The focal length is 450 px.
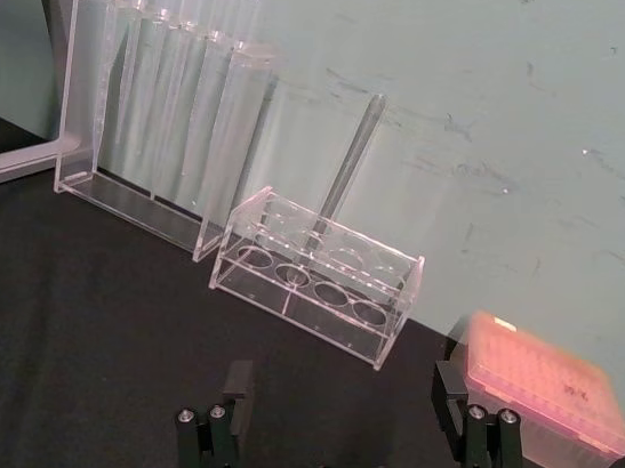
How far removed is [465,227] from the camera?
1.263 feet

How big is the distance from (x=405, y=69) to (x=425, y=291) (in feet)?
0.65

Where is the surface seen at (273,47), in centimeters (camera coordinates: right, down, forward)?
(-3.3, -15.9, 38.2)

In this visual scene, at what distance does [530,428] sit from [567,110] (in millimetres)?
234

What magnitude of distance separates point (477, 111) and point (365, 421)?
248mm

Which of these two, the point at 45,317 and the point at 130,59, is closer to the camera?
the point at 45,317

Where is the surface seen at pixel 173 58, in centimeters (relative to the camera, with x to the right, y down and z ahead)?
(-12.5, -15.8, 40.6)

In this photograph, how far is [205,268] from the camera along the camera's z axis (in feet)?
1.28

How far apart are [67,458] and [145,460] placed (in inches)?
1.44

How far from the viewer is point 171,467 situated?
0.780ft

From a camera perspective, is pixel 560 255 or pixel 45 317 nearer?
pixel 45 317

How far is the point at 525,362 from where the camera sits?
1.116 ft

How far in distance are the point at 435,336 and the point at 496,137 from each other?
190 millimetres

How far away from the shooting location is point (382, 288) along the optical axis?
40.0 centimetres

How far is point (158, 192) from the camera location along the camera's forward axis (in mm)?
467

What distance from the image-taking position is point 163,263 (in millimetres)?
377

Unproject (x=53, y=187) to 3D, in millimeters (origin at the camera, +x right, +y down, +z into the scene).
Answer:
(-238, -42, 415)

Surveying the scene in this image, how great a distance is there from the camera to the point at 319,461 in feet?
0.89

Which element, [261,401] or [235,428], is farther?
[261,401]

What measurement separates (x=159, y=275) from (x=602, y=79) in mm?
363

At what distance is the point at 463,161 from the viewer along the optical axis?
1.200 feet

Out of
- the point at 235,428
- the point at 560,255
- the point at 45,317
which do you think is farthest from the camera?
the point at 560,255

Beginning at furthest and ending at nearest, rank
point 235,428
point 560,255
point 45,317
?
1. point 560,255
2. point 45,317
3. point 235,428
